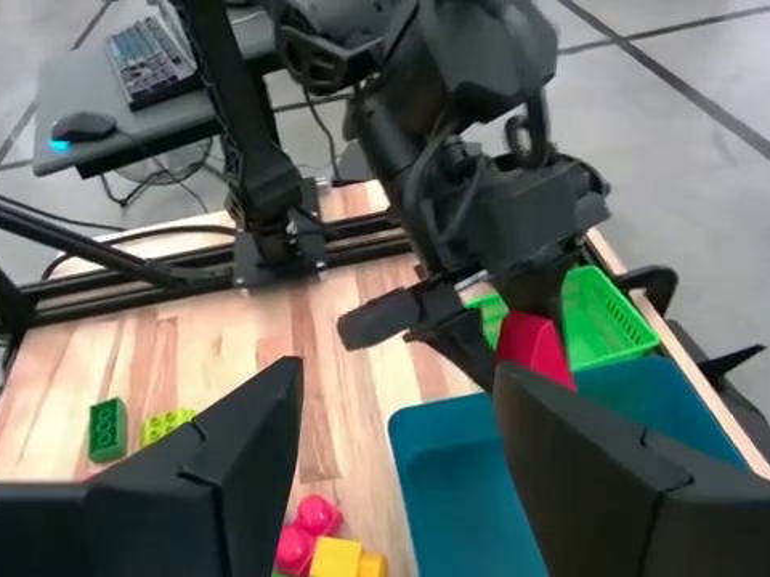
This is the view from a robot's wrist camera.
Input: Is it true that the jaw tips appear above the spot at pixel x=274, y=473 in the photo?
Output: Yes
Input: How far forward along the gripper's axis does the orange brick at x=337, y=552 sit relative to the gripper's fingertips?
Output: 22.1 centimetres
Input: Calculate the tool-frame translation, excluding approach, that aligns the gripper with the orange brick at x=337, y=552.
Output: Left: 2.1 centimetres and down: 28.6 centimetres
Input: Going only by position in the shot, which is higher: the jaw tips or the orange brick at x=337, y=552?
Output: The jaw tips
